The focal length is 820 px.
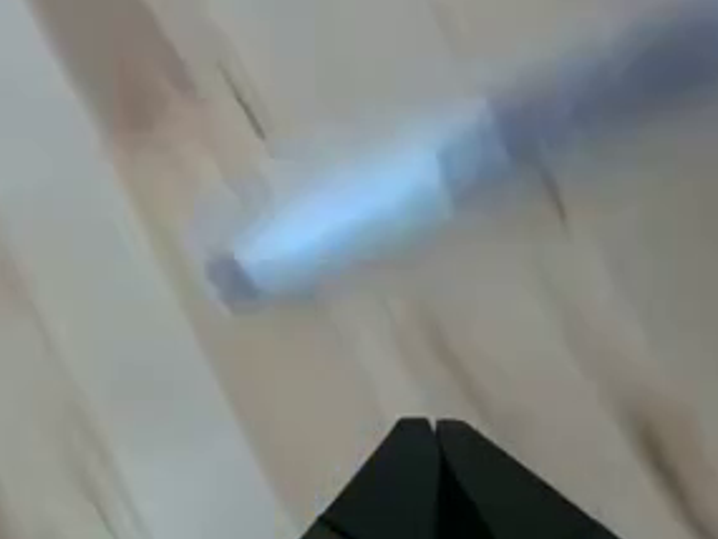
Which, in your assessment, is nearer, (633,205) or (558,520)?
(558,520)

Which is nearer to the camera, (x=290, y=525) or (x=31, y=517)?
(x=290, y=525)

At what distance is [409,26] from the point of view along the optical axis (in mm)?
160

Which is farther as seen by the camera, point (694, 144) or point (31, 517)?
point (31, 517)

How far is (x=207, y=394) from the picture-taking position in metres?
0.193

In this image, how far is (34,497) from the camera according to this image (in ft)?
0.743

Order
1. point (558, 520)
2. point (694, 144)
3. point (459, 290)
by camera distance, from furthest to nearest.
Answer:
point (459, 290), point (694, 144), point (558, 520)

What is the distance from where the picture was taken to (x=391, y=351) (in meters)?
0.168

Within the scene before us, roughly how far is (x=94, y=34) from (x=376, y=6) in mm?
76

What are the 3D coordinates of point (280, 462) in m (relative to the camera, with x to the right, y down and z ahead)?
(-0.018, 0.044, 0.184)

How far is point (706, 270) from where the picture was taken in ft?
0.453

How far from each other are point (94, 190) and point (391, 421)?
0.312ft

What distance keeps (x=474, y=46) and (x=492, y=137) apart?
0.017 meters

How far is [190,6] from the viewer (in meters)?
0.185

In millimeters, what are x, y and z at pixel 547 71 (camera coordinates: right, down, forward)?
(34, -35, 148)

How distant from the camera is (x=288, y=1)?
172 mm

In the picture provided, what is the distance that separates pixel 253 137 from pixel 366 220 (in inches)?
1.29

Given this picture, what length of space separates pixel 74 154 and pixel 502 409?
0.405 ft

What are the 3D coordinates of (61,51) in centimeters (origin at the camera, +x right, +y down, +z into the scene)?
(-7.4, -5.4, 20.5)

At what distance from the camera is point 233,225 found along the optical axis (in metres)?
0.184

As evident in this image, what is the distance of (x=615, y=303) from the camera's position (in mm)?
146

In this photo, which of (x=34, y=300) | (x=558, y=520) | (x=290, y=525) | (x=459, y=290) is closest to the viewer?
(x=558, y=520)
